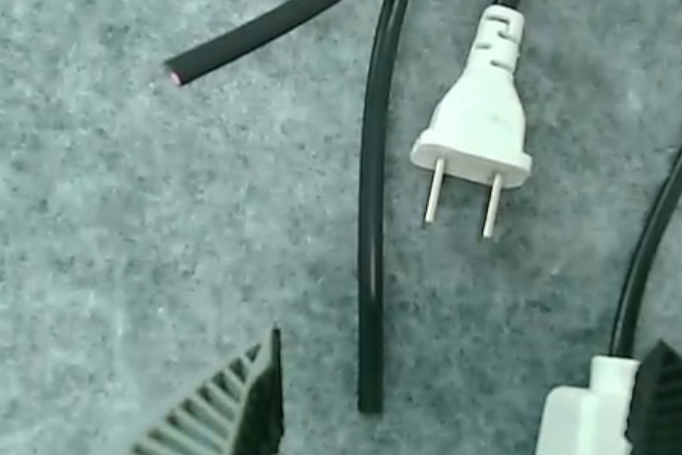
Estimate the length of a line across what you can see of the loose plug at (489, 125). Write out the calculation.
True size: about 1.8 cm
Edge pixels: (442, 100), (523, 143)
Size in the image = sqrt((523 - 442)^2 + (143 - 100)^2) = 92 px
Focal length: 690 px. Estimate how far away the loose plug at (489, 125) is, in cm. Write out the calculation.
Depth = focal length * true size / size in the image = 690 * 1.8 / 92 = 13.5 cm
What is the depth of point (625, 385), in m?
0.135
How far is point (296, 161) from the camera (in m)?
0.143
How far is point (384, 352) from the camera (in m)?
0.146
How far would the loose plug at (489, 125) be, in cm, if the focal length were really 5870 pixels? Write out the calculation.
Depth = focal length * true size / size in the image = 5870 * 1.8 / 92 = 114.8 cm
